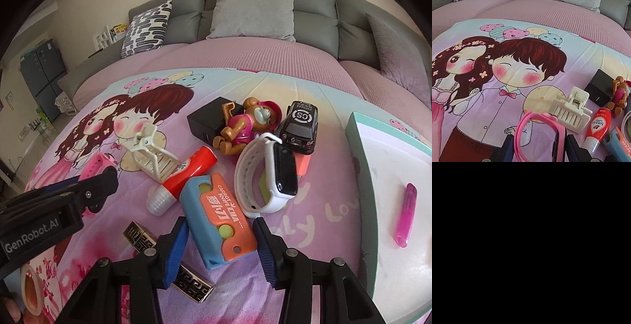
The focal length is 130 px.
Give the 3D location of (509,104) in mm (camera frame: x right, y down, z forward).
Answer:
(-31, 32, 175)

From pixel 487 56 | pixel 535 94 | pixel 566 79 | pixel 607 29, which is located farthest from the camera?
pixel 607 29

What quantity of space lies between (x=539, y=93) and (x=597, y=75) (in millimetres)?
98

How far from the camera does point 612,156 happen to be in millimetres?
113

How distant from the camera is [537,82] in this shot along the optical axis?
202 mm

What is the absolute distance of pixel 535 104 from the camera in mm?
177

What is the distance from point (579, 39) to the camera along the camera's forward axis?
0.320 metres

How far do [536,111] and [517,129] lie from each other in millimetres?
60

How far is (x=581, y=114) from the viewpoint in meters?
0.123

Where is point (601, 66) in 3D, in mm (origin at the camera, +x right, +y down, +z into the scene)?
(146, -36, 245)

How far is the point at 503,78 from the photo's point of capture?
20.5 centimetres

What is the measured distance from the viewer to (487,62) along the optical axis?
22.3cm

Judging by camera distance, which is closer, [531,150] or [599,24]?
[531,150]

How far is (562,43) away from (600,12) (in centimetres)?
66.2

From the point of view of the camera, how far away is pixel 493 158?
72 mm

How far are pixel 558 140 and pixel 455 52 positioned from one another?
0.262m

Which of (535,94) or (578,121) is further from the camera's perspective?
(535,94)

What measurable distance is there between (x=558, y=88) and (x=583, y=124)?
73mm

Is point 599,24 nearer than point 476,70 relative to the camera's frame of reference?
No

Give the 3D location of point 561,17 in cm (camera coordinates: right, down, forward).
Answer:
(10.6, -24.6, 44.1)

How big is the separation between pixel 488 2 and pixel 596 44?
0.670 meters

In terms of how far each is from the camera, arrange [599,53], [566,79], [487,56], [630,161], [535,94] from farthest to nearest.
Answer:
1. [599,53]
2. [487,56]
3. [566,79]
4. [535,94]
5. [630,161]

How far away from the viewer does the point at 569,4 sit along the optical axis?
2.017 feet
